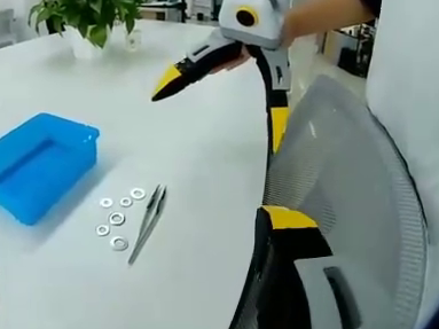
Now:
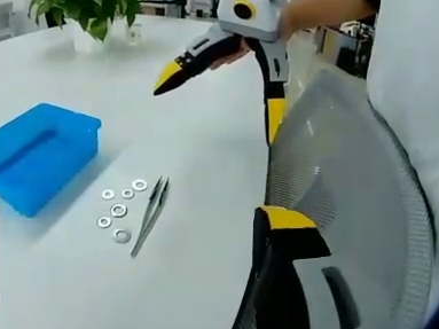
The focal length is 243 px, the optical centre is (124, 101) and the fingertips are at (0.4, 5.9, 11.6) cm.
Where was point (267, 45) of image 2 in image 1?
[269, 52]
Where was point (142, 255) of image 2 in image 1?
[139, 262]
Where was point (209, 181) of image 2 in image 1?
[207, 189]
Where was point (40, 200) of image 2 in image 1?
[40, 208]
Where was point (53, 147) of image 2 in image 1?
[52, 156]
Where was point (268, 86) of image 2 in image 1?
[271, 94]
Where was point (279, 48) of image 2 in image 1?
[281, 56]
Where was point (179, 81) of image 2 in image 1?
[178, 87]
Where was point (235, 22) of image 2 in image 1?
[237, 29]
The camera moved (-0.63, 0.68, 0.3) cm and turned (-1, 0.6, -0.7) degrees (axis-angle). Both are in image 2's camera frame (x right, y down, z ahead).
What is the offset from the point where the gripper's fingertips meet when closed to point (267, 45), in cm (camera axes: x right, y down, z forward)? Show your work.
In image 1: (269, 52)
Lens distortion: too large to triangulate
Depth ≈ 24.7 cm
Right of the camera ≈ 17.1 cm
Down from the camera ≈ -6.7 cm
Offset = (right, down, depth) - fingertips = (17.1, -6.7, 24.7) - (0.4, 5.9, 11.6) = (16.7, -12.6, 13.1) cm
Between the fingers? no
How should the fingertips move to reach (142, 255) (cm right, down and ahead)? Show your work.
In image 1: (139, 262)
Lens distortion: too large to triangulate
Depth ≈ 20.5 cm
Right of the camera ≈ 1.8 cm
Down from the camera ≈ 15.3 cm
Offset = (right, down, depth) - fingertips = (1.8, 15.3, 20.5) - (0.4, 5.9, 11.6) = (1.4, 9.4, 8.9) cm
Between the fingers? no
